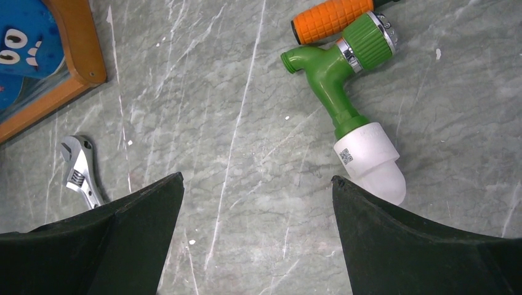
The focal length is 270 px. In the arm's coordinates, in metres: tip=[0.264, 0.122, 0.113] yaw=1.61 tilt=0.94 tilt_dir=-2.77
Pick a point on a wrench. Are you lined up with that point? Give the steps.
Wrench: pixel (77, 149)
Where the gripper would land if lowered vertically: (306, 167)
Gap right in the picture ≈ -0.295 m
Gap up in the picture ≈ 0.015 m
Picture right, in the arm's axes = (cos(yaw), sin(yaw)) = (cos(1.61), sin(1.61)) = (-0.039, 0.999)
Picture up, in the arm's axes = (-sin(yaw), cos(yaw)) = (-0.999, -0.039)
Move = gap right · picture right + gap up · picture up = -0.295 · (-0.039, 0.999) + 0.015 · (-0.999, -0.039) = (-0.003, -0.295) m
New position = tip + move = (0.264, 0.122) + (-0.003, -0.295) = (0.261, -0.173) m
Distance to move = √((-0.003)² + (-0.295)²) = 0.295 m
Lined up (within 0.02 m)? 0.295 ≥ 0.02, so no
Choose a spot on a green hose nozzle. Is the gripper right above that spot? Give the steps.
Green hose nozzle: pixel (365, 48)
Where the gripper would land if lowered vertically: (306, 167)
Gap right in the picture ≈ 0.053 m
Gap up in the picture ≈ 0.089 m
Picture right, in the arm's axes = (cos(yaw), sin(yaw)) = (cos(1.61), sin(1.61)) = (-0.039, 0.999)
Picture up, in the arm's axes = (-sin(yaw), cos(yaw)) = (-0.999, -0.039)
Move = gap right · picture right + gap up · picture up = 0.053 · (-0.039, 0.999) + 0.089 · (-0.999, -0.039) = (-0.091, 0.049) m
New position = tip + move = (0.264, 0.122) + (-0.091, 0.049) = (0.173, 0.171) m
Distance to move = √((-0.091)² + 0.049²) = 0.103 m
Lined up (within 0.02 m)? 0.103 ≥ 0.02, so no
